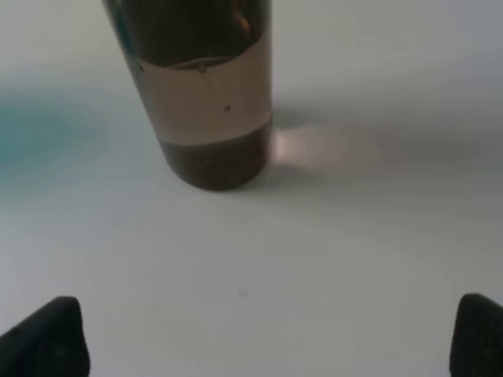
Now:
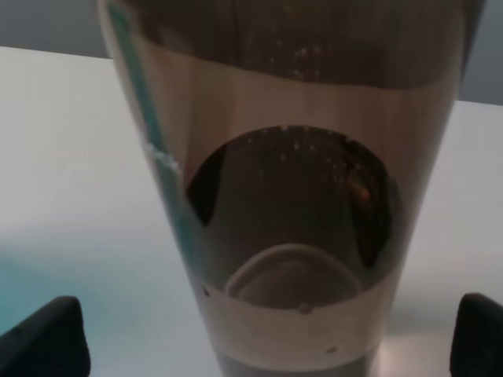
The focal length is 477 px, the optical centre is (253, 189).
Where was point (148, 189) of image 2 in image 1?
[93, 40]
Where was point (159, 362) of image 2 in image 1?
[123, 162]
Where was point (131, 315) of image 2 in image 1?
[96, 134]
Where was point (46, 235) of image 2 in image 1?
[13, 81]
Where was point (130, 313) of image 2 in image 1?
[94, 133]
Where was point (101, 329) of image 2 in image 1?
[74, 145]
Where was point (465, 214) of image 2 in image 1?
[352, 44]
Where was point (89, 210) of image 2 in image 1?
[46, 60]
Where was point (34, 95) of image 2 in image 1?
out of view
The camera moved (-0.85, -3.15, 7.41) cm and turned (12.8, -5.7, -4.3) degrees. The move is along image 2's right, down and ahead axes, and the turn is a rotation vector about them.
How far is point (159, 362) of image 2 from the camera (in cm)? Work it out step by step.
In image 1: (123, 162)
Lens distortion: small
With the camera's turn undone = (123, 162) rotated by (-12.8, 5.7, 4.3) degrees = (170, 261)
Shift in y = 261 − 362 = -101 px
Pixels from centre = 261 − 189 = 72 px
Depth = (focal length × move down − pixels from centre × move ahead) ÷ shift = (477 × (-3.15) − 72 × 7.41) ÷ (-101) = (-1502.55 − 533.52) ÷ (-101) = -2036.07 ÷ (-101) = 20.2 cm
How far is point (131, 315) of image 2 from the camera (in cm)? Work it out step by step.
In image 1: (96, 134)
Lens distortion: small
With the camera's turn undone = (96, 134) rotated by (-12.8, 5.7, 4.3) degrees = (148, 231)
Shift in y = 231 − 315 = -84 px
Pixels from centre = 231 − 189 = 42 px
Depth = (focal length × move down − pixels from centre × move ahead) ÷ shift = (477 × (-3.15) − 42 × 7.41) ÷ (-84) = (-1502.55 − 311.22) ÷ (-84) = -1813.77 ÷ (-84) = 21.6 cm
